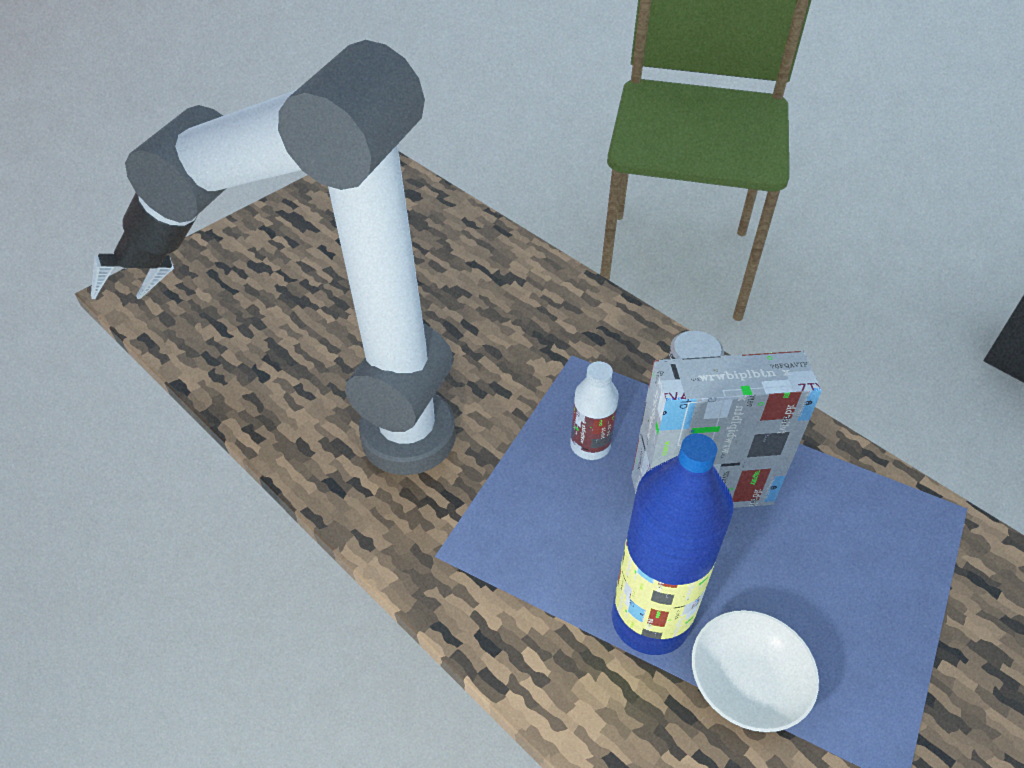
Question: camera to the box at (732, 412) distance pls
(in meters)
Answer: 0.907 m.

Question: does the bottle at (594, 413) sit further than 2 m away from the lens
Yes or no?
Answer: No.

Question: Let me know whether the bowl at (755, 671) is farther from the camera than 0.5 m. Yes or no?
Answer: Yes.

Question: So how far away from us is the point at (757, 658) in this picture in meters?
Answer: 0.919 m.

